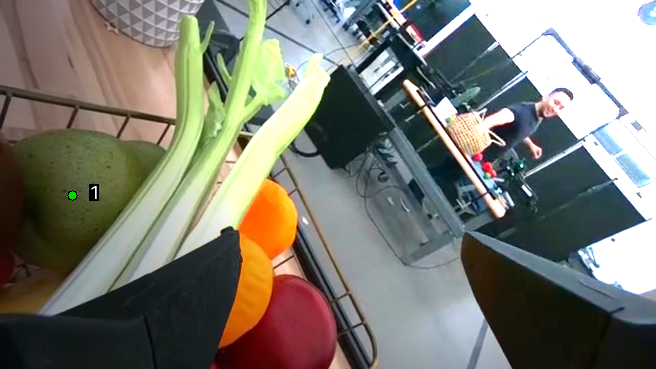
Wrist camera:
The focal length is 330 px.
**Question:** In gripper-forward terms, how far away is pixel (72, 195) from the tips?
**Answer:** 4.7 centimetres

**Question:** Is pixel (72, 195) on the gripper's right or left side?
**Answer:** left

